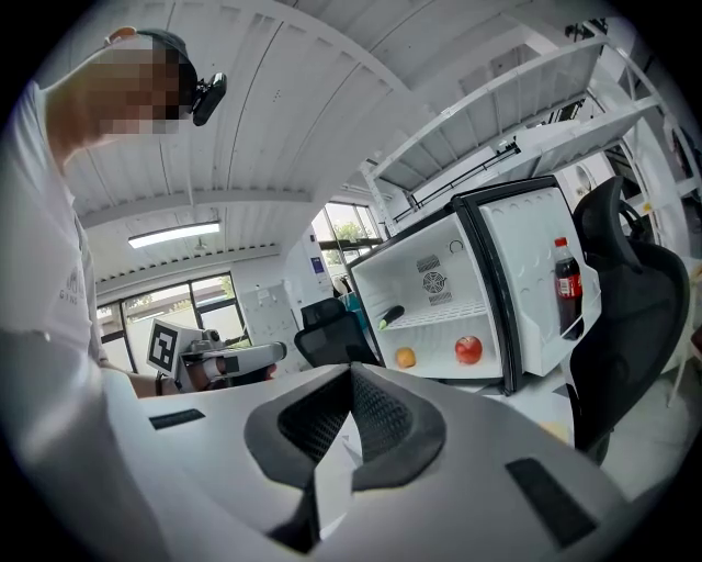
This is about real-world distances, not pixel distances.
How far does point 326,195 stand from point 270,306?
233.8 cm

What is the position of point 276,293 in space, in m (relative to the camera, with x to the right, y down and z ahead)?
(-1.550, 0.243, 3.280)

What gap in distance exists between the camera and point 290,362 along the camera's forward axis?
304.0 centimetres

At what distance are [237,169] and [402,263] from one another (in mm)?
2105

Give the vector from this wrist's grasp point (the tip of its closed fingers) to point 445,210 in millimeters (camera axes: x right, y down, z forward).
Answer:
(221, -216, 222)

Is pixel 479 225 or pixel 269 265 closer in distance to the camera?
pixel 479 225

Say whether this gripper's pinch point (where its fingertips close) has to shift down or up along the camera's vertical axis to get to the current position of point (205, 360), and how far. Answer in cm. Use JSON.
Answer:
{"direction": "down", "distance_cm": 3.9}

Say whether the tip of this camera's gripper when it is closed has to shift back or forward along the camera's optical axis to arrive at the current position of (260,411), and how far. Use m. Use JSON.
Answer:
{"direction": "back", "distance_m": 0.060}

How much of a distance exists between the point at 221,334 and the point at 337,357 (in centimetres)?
335.2

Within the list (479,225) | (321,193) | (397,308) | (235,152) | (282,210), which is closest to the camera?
(479,225)

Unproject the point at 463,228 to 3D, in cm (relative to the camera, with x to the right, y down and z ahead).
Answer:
(24.5, -11.6, 31.2)

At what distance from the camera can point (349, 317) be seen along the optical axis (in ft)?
4.10

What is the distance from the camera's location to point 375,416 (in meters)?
0.07

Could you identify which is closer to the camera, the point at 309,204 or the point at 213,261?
the point at 309,204

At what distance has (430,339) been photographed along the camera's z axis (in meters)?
0.63

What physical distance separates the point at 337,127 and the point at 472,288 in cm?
201.9

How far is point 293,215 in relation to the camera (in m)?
2.99

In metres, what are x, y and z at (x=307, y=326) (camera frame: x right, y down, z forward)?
(-0.285, 0.292, 1.044)

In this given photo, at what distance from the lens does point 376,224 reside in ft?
18.75

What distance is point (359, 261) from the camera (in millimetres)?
555

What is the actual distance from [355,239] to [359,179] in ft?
5.98

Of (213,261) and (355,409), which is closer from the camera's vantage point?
(355,409)

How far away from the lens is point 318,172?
6.791 feet

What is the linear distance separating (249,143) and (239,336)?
138.31 inches

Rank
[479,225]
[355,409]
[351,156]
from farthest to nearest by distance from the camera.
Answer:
[351,156] > [479,225] > [355,409]

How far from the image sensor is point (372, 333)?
574 millimetres

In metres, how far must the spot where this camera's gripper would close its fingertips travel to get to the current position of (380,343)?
0.50
